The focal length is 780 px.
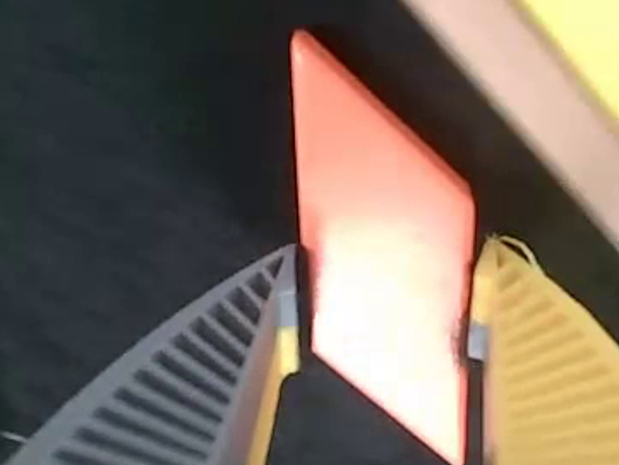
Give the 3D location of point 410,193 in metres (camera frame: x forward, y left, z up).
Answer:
(0.113, -0.015, 0.006)

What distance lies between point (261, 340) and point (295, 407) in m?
0.045

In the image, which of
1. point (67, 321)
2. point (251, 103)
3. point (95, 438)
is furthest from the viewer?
point (67, 321)

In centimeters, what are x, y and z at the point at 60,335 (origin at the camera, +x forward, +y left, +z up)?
(14.0, 4.3, -1.7)

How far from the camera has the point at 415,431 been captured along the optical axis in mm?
137

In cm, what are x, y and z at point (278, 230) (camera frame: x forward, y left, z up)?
(12.5, 0.5, 0.0)

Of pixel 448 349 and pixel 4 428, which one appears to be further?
pixel 4 428

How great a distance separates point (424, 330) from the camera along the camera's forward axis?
12.5 cm

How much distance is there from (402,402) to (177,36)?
0.070m

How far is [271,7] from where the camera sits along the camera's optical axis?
0.106 m

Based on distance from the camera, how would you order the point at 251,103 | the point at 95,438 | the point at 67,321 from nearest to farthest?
1. the point at 95,438
2. the point at 251,103
3. the point at 67,321

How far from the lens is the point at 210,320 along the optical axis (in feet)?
0.358

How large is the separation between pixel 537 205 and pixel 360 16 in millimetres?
42

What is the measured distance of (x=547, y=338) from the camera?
10.4 centimetres

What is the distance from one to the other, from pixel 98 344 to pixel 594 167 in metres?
0.088

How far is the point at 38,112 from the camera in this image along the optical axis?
11.7 centimetres

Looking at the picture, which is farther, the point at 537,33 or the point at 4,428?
the point at 4,428

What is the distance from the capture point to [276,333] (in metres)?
0.113

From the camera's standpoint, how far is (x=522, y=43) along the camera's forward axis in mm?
104

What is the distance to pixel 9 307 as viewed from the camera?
13.7 centimetres

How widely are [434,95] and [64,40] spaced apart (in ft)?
0.176

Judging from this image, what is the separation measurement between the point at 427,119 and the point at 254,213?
32 millimetres

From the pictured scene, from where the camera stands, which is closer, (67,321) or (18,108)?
(18,108)
